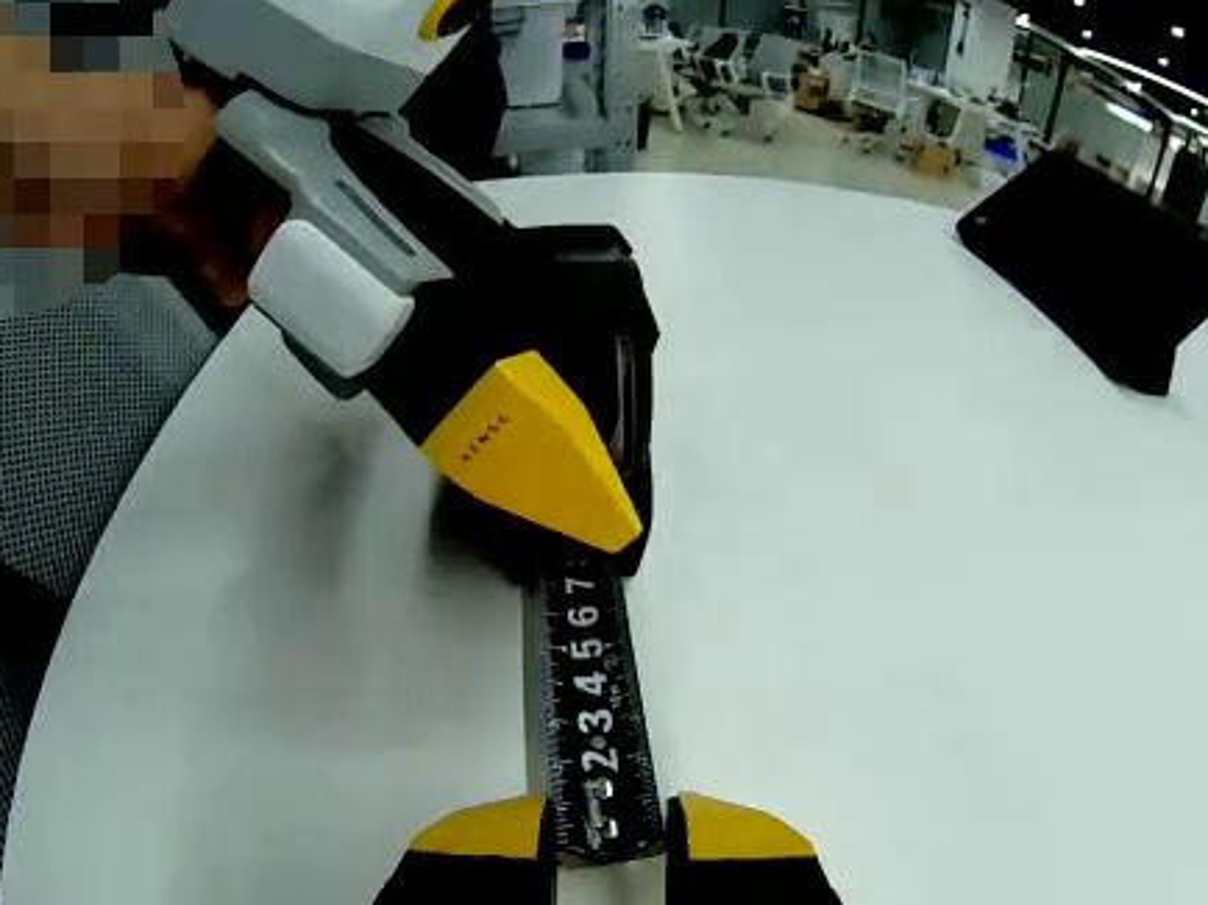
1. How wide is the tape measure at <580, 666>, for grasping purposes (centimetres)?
Maybe 2.3cm.
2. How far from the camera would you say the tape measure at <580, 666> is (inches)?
Roughly 5.2in.
